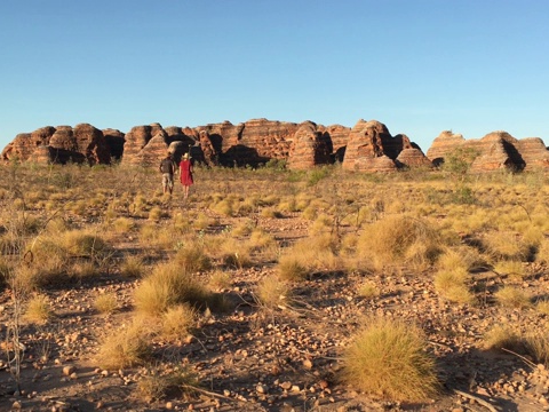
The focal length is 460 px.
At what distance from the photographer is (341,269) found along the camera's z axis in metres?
6.19

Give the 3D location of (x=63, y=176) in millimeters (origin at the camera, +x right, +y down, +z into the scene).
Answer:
(-9785, -1353, 20910)

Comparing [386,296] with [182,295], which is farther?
[386,296]

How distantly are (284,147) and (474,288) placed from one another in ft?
229

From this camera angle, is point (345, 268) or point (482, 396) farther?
point (345, 268)

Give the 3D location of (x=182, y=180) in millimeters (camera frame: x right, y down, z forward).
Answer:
(-2880, -804, 14264)

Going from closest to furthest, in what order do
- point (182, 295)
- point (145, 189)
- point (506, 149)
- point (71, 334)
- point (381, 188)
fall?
point (71, 334) → point (182, 295) → point (145, 189) → point (381, 188) → point (506, 149)

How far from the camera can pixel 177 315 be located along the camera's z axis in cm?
380

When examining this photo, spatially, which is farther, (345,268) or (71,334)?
(345,268)

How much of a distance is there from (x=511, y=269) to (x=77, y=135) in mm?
64450

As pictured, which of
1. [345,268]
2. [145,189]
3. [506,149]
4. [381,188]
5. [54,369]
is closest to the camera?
[54,369]

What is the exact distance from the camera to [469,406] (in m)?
2.96

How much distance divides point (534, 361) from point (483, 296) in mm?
1608

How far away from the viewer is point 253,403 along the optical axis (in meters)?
2.84

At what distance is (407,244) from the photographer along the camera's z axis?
22.7 feet

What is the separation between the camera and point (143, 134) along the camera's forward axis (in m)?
65.2

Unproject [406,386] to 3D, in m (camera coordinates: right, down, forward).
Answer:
(0.85, 1.16, 3.01)

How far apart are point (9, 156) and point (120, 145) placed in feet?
49.3

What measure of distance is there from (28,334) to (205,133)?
2812 inches

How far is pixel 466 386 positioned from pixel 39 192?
50.5 feet

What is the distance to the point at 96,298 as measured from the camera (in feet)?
15.4

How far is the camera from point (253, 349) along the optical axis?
3586 millimetres

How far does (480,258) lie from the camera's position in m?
6.70
